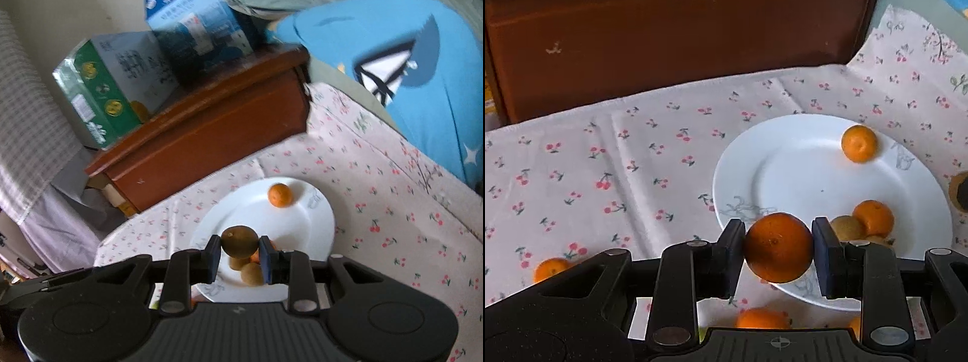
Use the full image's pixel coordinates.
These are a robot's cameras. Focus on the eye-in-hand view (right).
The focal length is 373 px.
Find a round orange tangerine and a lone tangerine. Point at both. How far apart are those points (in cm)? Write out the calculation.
Round orange tangerine: at (779, 247), depth ≈ 12.9 cm
Lone tangerine: at (860, 143), depth ≈ 33.3 cm
Gap across the image ≈ 7.9 cm
Depth gap = 33.3 - 12.9 = 20.4 cm
Total distance = sqrt(gap across the image^2 + depth gap^2) = sqrt(7.9^2 + 20.4^2) = 21.9 cm
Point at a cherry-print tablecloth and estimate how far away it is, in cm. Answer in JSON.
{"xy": [581, 167], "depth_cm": 28.5}
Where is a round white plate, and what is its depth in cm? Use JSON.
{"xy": [791, 172], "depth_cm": 32.5}
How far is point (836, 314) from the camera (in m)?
0.233
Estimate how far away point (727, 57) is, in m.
0.403
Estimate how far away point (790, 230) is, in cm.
13.4
